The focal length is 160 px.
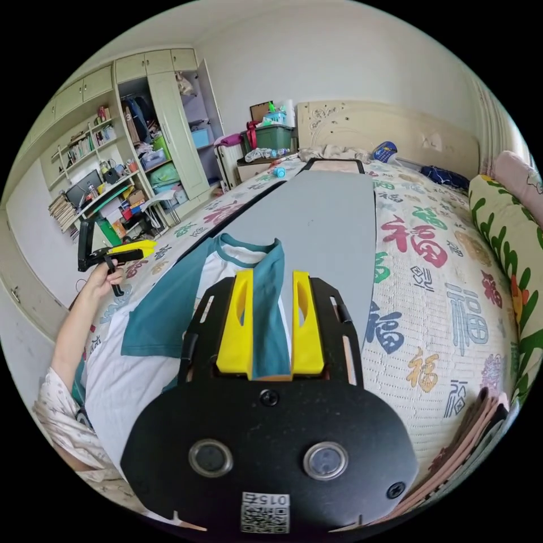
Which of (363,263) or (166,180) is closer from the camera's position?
(363,263)

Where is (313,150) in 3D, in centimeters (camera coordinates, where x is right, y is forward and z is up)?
(46.0, 135.2, 132.6)

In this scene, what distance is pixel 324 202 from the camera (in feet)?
1.997

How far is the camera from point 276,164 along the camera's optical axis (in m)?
1.355

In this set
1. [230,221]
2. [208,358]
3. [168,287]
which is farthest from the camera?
[230,221]

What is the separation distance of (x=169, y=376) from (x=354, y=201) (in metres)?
0.834

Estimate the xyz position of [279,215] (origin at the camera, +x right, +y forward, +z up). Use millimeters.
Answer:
(35, 584, 231)

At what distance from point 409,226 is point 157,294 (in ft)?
2.866

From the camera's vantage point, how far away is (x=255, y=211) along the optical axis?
25.40 inches

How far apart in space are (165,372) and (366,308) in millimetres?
418

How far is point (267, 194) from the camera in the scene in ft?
2.621

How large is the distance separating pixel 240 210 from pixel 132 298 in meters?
0.580

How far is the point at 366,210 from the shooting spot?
1.717ft

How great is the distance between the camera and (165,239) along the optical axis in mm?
714

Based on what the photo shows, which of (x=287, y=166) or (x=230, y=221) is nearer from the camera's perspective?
(x=230, y=221)

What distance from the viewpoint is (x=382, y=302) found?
0.937 ft

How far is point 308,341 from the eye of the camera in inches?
2.72

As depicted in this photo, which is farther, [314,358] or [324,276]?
[324,276]

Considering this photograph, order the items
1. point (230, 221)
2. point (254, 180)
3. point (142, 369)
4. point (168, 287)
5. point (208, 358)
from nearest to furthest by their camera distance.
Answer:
1. point (208, 358)
2. point (142, 369)
3. point (168, 287)
4. point (230, 221)
5. point (254, 180)

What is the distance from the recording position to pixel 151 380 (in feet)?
0.775

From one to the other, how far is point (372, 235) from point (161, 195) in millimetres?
2325

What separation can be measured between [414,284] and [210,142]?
344.2 centimetres

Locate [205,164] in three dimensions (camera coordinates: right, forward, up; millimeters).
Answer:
(-1235, 2471, 2120)
